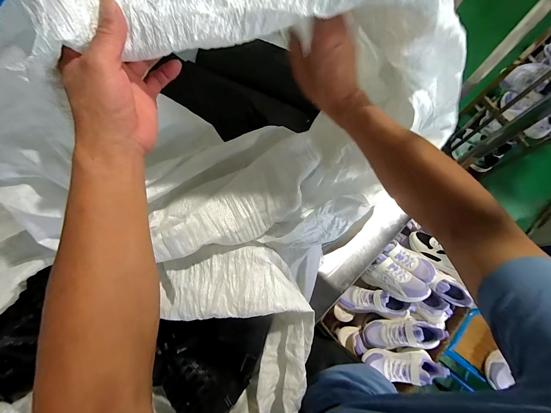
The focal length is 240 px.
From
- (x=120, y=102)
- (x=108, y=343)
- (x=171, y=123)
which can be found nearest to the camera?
(x=108, y=343)

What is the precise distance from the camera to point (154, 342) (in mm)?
222

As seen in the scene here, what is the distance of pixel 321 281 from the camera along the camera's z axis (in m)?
0.533

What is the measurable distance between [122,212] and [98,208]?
0.059 ft

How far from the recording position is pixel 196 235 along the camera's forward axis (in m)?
0.378

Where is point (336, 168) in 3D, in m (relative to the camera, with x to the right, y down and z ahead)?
(0.112, -0.070, 0.439)

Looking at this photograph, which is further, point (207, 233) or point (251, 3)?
point (207, 233)

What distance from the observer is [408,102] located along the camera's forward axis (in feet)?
1.189

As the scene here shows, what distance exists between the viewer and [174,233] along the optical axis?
363 millimetres

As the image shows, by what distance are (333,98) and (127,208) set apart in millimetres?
267

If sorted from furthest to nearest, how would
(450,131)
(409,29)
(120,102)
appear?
(450,131), (409,29), (120,102)

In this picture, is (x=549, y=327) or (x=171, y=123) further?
(x=171, y=123)

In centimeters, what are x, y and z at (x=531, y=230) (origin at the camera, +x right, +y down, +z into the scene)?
(146.1, 13.5, 137.2)

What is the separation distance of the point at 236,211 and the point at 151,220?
0.447ft

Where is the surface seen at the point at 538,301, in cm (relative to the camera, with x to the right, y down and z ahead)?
(21.9, 8.0, 20.0)

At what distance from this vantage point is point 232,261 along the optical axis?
1.348ft

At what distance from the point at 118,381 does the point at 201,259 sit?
245 millimetres

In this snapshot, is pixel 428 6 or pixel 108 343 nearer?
pixel 108 343

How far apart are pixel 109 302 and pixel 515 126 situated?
5.174 ft

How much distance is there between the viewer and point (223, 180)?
0.432 m

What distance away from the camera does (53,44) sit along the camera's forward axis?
191 millimetres

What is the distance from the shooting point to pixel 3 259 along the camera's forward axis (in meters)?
0.414

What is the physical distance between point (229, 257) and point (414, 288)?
659mm
